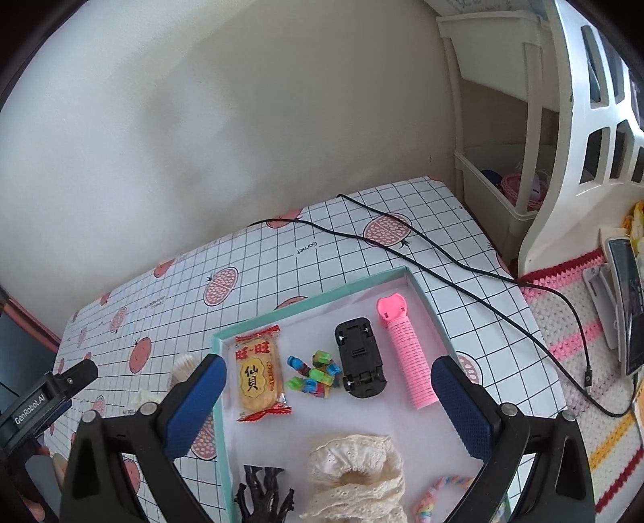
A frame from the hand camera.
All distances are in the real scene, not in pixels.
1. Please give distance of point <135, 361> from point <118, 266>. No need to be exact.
16 in
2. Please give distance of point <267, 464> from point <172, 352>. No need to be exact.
9 in
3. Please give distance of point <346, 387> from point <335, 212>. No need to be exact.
11 in
